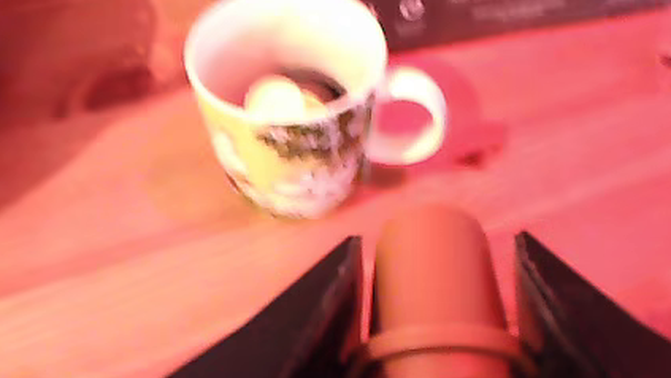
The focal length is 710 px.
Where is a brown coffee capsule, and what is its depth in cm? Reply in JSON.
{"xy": [441, 374], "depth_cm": 9.4}
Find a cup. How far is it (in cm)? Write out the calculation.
Position in the image: (294, 162)
Endpoints: (212, 138), (386, 44)
Span in the image = √((386 - 212)² + (138 - 44)²) = 198 px
Physical span ≈ 8.2 cm
Distance from the camera = focal length × physical span / span in the image = 710 × 8.2 / 198 = 29.4 cm
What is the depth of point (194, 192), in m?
0.340
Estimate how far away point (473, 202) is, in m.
0.347
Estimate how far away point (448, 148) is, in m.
0.369
